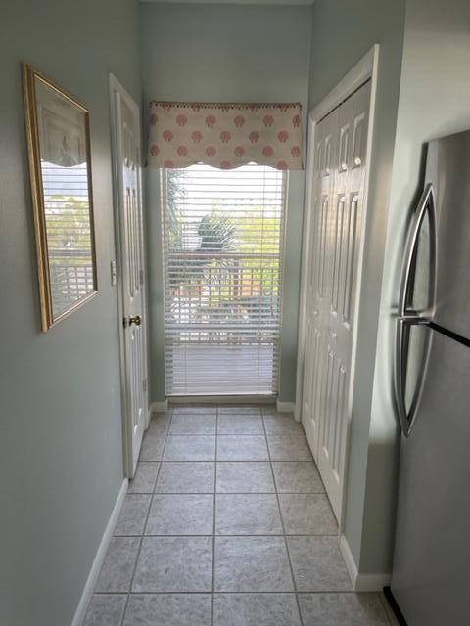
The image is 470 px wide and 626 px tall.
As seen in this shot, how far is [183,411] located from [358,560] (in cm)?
186

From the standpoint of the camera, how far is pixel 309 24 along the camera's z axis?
289cm

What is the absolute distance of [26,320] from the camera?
1187 mm

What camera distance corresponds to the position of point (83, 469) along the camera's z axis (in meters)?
1.72

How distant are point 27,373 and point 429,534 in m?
1.35

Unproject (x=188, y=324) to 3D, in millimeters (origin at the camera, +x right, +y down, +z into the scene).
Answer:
(-345, 84, 3359)

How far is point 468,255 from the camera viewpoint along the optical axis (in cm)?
126

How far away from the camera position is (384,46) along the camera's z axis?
159cm

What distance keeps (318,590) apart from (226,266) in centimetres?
208

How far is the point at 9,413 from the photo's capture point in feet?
3.59

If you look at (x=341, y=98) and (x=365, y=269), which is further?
(x=341, y=98)

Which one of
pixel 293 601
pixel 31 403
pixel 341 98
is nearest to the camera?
pixel 31 403

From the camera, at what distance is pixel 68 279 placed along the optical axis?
149 cm

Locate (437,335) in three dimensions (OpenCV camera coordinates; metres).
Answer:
(0.63, 0.07, 1.42)

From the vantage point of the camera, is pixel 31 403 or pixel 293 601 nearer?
pixel 31 403

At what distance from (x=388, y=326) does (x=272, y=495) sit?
1326mm

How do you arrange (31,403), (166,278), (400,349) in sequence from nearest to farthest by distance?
(31,403)
(400,349)
(166,278)

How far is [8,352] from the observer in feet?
3.57

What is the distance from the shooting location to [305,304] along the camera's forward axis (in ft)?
10.3

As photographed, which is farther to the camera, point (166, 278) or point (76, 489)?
point (166, 278)

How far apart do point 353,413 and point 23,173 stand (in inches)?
60.5

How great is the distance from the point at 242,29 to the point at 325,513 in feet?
9.59

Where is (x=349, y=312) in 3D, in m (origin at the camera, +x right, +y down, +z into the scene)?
(0.52, 0.00, 2.06)
